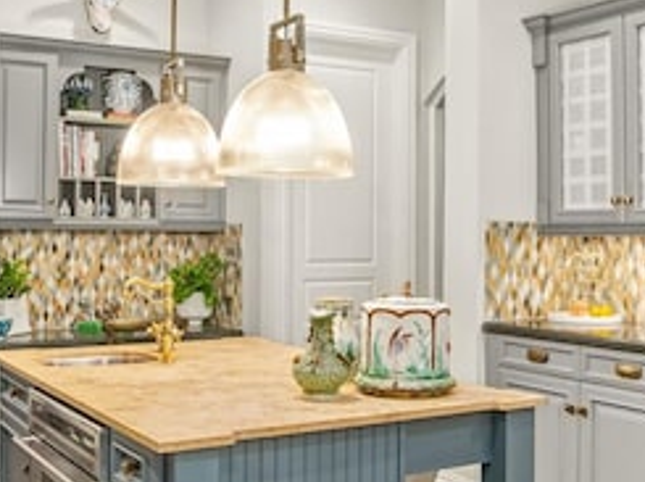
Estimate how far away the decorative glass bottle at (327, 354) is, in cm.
255.7
